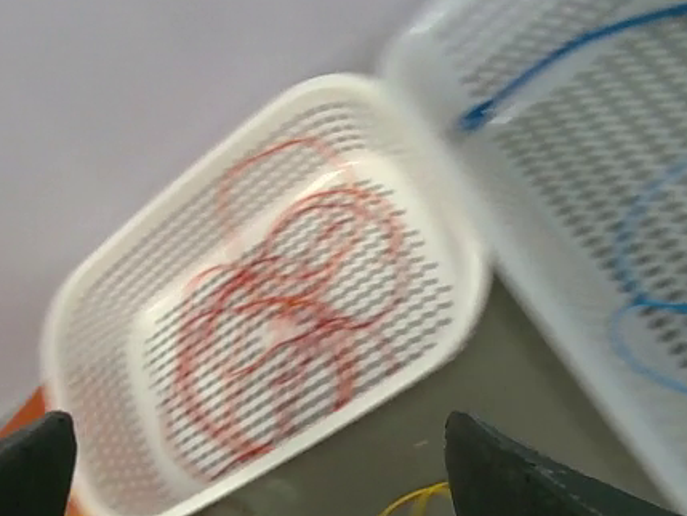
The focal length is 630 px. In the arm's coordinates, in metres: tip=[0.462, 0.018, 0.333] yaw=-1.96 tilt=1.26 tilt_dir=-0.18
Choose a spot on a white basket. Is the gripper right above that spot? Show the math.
White basket: pixel (144, 470)
Spot straight below the gripper: (529, 505)
Gap right in the picture ~ -0.301 m
Gap up in the picture ~ 0.039 m
Picture right, in the arm's axes = (cos(yaw), sin(yaw)) = (cos(-1.96), sin(-1.96)) = (-0.379, -0.925)
Picture up, in the arm's axes = (-sin(yaw), cos(yaw)) = (0.925, -0.379)
Move = gap right * picture right + gap up * picture up = -0.301 * (-0.379, -0.925) + 0.039 * (0.925, -0.379) = (0.150, 0.264) m
Target = tip + move = (0.462, 0.018) + (0.150, 0.264) = (0.612, 0.282) m
Length of the move = sqrt(0.150**2 + 0.264**2) = 0.304 m
Lined up (within 0.02 m)? 0.304 >= 0.02, so no
